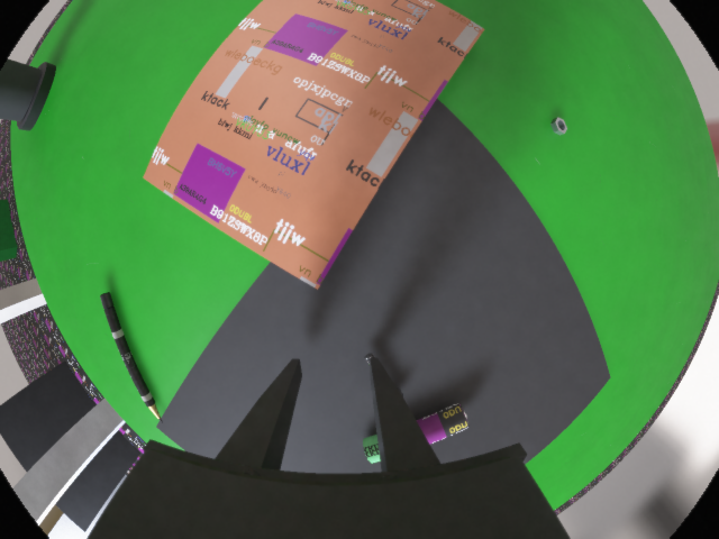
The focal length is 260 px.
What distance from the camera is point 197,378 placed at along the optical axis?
0.133 m

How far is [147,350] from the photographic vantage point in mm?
130

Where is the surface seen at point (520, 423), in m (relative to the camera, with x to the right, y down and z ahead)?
(0.129, 0.124, 0.150)

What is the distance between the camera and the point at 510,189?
0.378ft

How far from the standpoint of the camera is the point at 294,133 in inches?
3.83

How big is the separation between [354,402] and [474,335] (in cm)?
8.0

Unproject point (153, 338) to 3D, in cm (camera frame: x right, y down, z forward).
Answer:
(-13.9, 4.6, 12.8)

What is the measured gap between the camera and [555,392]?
0.477 feet

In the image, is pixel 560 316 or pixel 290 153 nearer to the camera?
pixel 290 153

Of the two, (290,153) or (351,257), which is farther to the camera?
(351,257)

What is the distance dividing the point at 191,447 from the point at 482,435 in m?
0.240

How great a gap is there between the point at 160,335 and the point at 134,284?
0.038 m

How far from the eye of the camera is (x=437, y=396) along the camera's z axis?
13.9cm

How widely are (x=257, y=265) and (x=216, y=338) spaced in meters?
0.053

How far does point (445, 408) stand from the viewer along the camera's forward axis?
0.462 ft

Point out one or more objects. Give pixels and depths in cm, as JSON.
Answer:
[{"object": "nut", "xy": [561, 125], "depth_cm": 10.5}, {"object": "book", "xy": [307, 120], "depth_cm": 9.6}, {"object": "pen", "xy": [127, 353], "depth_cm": 12.4}, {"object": "battery", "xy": [430, 428], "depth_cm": 12.7}]

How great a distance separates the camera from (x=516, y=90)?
0.104 meters

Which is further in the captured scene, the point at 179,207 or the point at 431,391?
the point at 431,391
